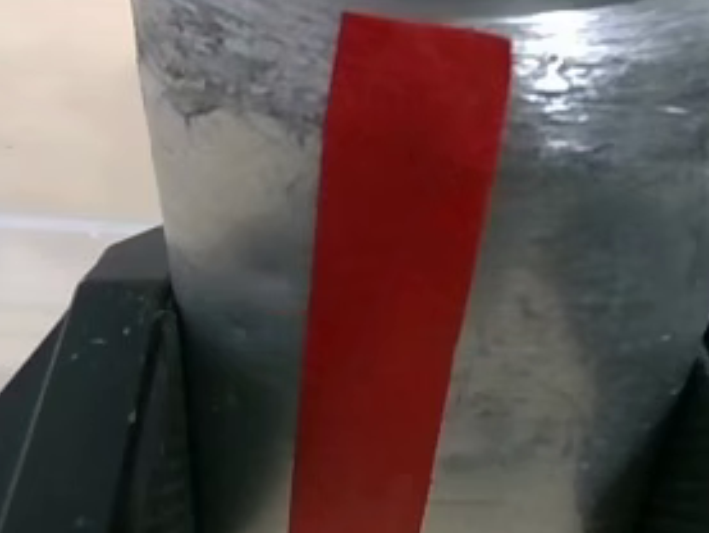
* **measured depth of the jar at pixel x=456, y=421:** 66 millimetres.
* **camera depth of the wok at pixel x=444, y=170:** Not visible.
* **the surface at x=167, y=234 distance from lens:** 72 millimetres.
* **the surface at x=193, y=278 distance from lens:** 70 millimetres.
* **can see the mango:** False.
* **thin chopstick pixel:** Not in frame.
